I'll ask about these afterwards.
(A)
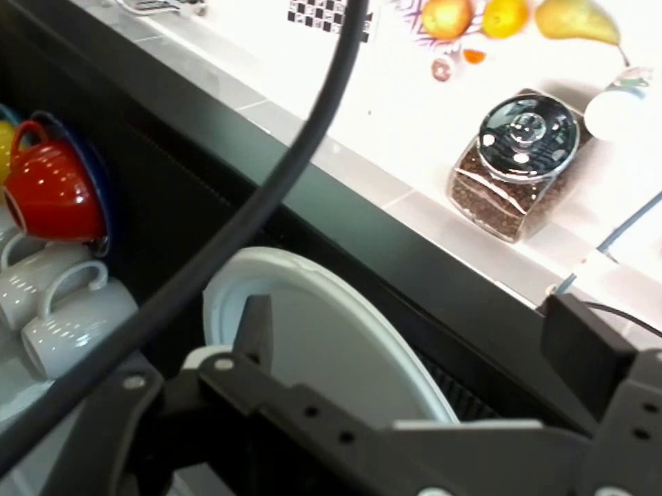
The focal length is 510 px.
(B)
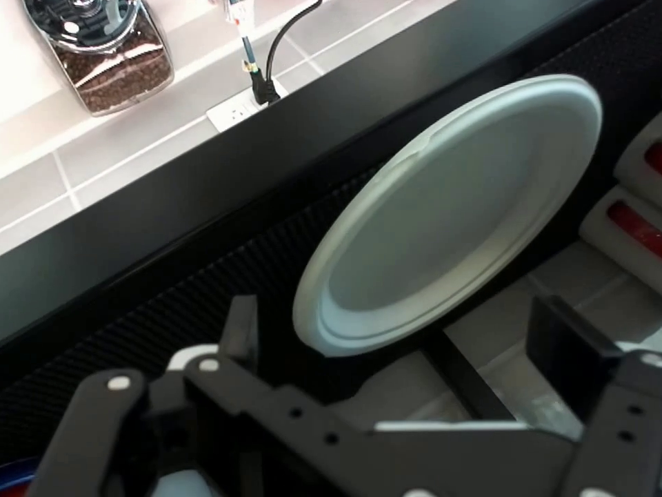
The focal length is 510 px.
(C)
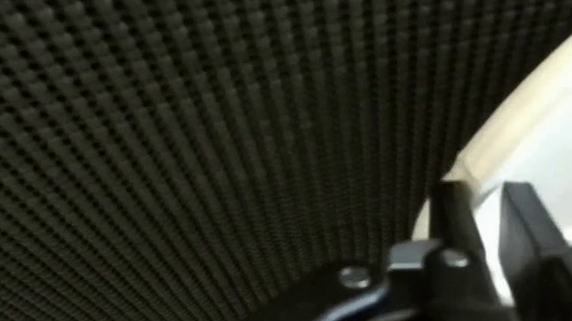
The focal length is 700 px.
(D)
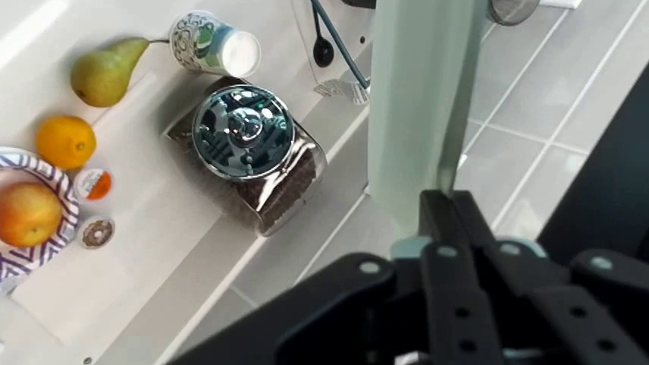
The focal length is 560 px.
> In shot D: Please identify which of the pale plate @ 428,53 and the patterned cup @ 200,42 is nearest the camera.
The pale plate is in front.
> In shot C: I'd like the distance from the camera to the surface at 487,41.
Around 0.168 metres.
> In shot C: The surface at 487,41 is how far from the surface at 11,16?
0.105 metres or so.
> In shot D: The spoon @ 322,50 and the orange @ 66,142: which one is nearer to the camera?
Pretty sure it's the orange.
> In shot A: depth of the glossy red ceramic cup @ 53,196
The camera is 0.412 metres from the glossy red ceramic cup @ 53,196.
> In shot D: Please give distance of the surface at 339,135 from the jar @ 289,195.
Approximately 0.202 metres.
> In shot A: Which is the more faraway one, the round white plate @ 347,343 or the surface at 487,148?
The surface at 487,148.
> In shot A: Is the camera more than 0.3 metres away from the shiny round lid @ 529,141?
yep
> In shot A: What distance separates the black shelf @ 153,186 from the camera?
Depth: 0.381 metres.
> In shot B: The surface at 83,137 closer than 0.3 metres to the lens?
nope
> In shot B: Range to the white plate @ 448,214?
Around 0.303 metres.
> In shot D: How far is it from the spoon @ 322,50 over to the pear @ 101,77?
Estimated: 0.393 metres.
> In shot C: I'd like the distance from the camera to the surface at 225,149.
The depth is 0.186 metres.
